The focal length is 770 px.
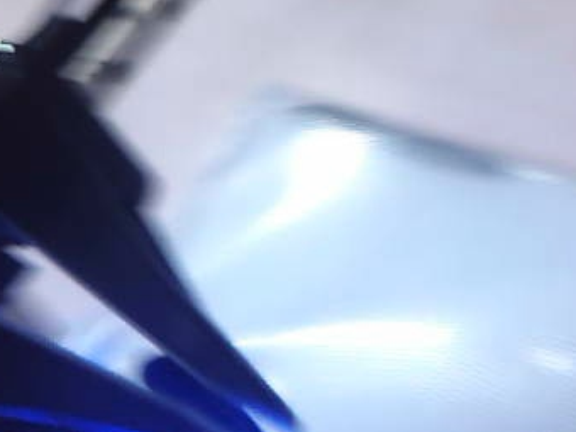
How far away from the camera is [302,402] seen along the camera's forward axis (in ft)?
1.21

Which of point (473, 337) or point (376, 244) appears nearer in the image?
point (473, 337)

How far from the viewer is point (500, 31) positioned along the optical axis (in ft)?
1.32

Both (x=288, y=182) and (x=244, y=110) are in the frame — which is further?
(x=244, y=110)

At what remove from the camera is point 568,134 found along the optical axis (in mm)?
358

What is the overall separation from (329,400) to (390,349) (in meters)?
0.04

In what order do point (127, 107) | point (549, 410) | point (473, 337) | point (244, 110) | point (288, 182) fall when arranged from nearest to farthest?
point (549, 410) → point (473, 337) → point (288, 182) → point (244, 110) → point (127, 107)

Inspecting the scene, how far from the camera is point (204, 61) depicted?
51.8 centimetres

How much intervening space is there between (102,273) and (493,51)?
0.31m

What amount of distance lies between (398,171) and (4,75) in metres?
0.28

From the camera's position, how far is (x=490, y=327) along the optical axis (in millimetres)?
337

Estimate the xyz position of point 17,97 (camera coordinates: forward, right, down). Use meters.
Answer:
(0.143, -0.050, -0.022)

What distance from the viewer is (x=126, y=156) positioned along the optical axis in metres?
0.19

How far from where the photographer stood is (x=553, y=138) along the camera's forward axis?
1.184 ft

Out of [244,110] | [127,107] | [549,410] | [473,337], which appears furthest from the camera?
[127,107]

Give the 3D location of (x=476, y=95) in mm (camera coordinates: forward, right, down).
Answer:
(394, 98, -62)

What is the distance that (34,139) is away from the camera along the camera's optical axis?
0.470 feet

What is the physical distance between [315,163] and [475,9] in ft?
0.41

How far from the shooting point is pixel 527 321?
0.33 m

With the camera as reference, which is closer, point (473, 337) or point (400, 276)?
point (473, 337)

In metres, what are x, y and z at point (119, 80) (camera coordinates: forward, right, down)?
(0.557, -0.122, -0.098)

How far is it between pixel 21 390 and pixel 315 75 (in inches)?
13.65
